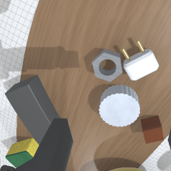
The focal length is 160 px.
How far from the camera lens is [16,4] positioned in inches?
7.28

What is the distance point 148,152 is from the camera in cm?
25.8

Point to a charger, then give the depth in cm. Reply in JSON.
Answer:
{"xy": [139, 62], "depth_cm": 16.6}

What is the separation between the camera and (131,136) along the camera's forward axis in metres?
0.245

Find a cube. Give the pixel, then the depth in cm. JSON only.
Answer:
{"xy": [152, 129], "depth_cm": 19.8}

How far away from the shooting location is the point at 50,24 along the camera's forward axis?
0.616ft

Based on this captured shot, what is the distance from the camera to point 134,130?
0.238 meters

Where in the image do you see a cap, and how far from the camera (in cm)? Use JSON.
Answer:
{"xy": [119, 106], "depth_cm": 19.5}

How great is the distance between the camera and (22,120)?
227 millimetres

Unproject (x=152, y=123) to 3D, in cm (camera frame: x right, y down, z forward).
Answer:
(9.3, 5.4, 20.7)

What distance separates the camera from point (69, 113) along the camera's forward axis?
0.244 meters

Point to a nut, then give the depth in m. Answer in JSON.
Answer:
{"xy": [105, 72], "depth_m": 0.193}

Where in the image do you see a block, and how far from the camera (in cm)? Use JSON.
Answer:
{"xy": [32, 106], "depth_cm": 21.1}

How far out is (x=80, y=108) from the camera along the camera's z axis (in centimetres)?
23.6
